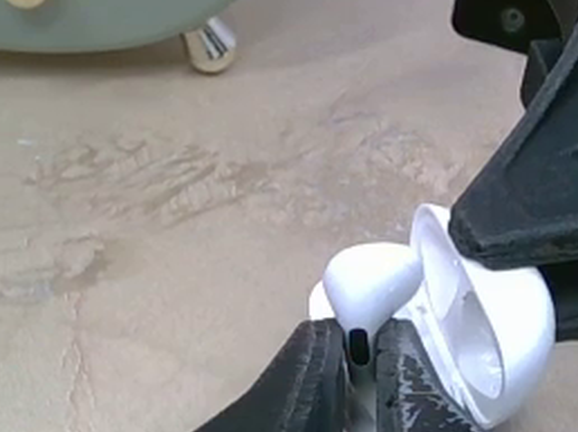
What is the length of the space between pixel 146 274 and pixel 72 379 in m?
0.05

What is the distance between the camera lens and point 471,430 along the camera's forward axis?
0.305ft

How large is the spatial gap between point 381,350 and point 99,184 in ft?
0.86

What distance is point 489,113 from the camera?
432 mm

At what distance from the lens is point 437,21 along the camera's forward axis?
494 millimetres

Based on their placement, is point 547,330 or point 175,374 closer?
point 547,330

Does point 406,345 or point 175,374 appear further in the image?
point 175,374

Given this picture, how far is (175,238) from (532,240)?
21.9 centimetres

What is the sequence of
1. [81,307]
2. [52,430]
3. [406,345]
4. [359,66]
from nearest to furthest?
[406,345]
[52,430]
[81,307]
[359,66]

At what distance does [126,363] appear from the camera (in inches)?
11.97

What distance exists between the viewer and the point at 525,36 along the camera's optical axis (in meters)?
0.28

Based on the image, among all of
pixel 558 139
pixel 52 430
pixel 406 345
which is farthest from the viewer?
pixel 52 430

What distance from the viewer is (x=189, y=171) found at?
378 millimetres

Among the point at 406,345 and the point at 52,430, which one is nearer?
the point at 406,345

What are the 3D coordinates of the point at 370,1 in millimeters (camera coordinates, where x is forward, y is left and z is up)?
(503, -48, 125)

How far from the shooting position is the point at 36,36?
39.1 cm

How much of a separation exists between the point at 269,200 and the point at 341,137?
5.7 centimetres

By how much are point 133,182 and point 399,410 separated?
0.931ft

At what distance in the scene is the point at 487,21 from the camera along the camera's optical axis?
28.0 centimetres

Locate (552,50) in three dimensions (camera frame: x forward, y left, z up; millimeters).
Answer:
(240, -75, 47)

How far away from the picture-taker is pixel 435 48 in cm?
47.3

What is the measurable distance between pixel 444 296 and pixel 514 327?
16 mm

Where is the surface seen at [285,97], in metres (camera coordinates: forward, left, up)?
(0.424, 0.001, 0.057)
